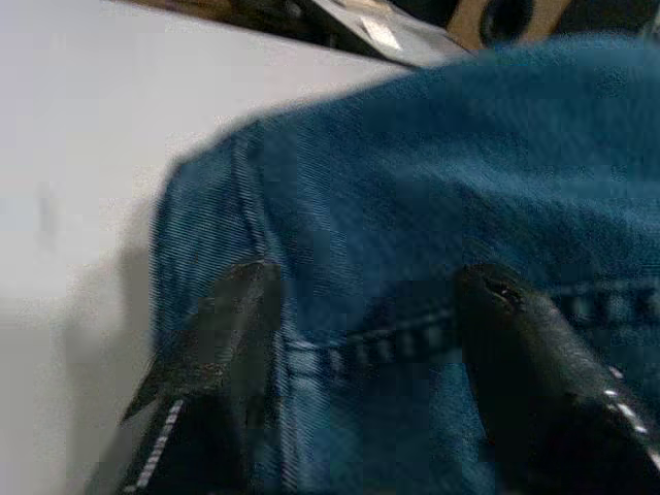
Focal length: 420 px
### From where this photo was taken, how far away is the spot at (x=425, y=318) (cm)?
roughly 10.7 centimeters

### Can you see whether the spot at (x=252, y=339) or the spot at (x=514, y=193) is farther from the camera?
the spot at (x=514, y=193)

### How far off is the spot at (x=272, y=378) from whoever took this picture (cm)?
roughly 9.9 centimeters

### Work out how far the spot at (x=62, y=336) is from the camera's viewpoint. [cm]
roughly 13.3 centimeters

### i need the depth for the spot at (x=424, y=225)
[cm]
roughly 11.4 centimeters

